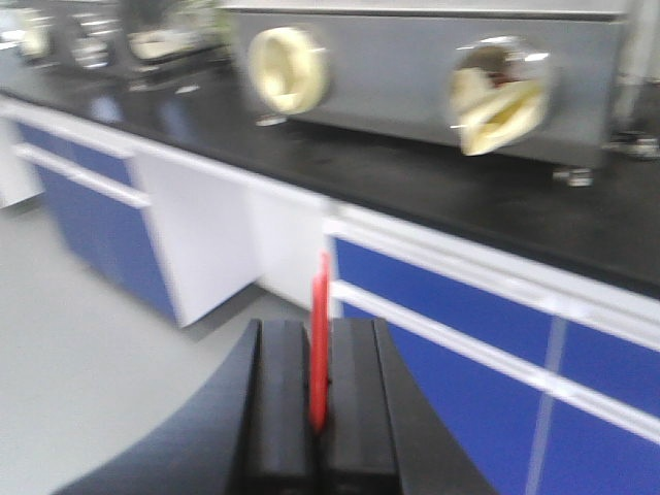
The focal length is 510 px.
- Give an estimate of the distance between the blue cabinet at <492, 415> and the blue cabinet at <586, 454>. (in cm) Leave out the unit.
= 14.3
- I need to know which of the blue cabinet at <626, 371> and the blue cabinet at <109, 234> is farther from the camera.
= blue cabinet at <109, 234>
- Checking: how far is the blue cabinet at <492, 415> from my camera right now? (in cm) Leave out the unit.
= 84.7
